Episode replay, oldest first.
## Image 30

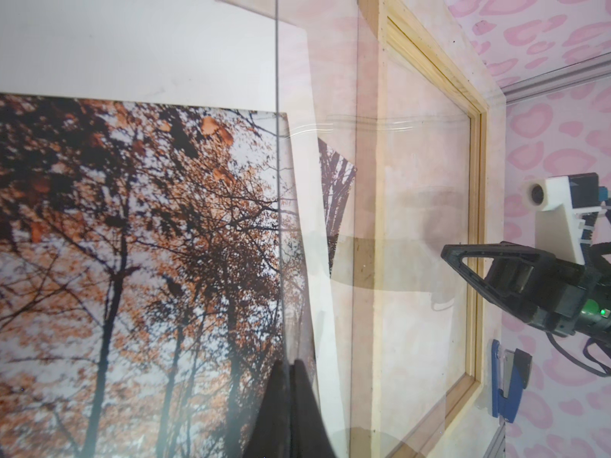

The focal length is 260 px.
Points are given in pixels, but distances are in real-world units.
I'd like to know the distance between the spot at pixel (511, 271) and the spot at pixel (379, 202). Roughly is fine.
~18 centimetres
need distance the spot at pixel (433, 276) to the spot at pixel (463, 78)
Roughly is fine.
My estimate is 25 centimetres.
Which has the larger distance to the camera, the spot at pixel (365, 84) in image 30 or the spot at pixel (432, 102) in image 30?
The spot at pixel (432, 102) in image 30 sits farther back.
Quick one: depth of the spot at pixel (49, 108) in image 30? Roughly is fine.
Close to 9 centimetres.
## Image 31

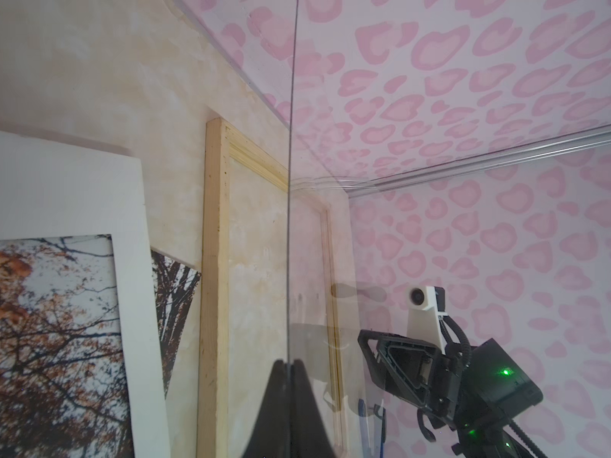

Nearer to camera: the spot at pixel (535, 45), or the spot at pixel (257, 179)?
The closer one is the spot at pixel (257, 179).
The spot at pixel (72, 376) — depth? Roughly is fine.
The depth is 13 centimetres.
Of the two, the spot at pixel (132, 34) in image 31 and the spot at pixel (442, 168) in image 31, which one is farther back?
That's the spot at pixel (442, 168) in image 31.
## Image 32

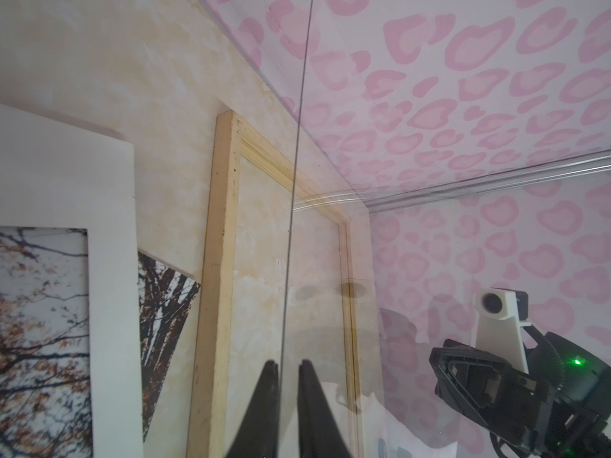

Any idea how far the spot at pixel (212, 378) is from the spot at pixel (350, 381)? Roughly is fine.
34 centimetres or so.
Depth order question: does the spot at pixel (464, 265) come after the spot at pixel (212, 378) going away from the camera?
yes
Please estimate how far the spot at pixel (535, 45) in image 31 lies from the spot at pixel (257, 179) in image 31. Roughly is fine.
Just about 44 centimetres.
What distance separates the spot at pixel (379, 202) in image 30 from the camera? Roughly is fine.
Somewhere near 22 centimetres.
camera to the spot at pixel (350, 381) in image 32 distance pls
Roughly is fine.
Close to 45 centimetres.
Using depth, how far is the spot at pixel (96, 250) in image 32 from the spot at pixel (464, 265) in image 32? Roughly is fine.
roughly 75 centimetres
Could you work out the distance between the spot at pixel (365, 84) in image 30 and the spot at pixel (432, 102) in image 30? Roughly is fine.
roughly 16 centimetres
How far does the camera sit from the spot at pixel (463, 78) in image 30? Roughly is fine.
Estimated at 36 centimetres.
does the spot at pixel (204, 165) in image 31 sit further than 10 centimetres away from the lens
yes
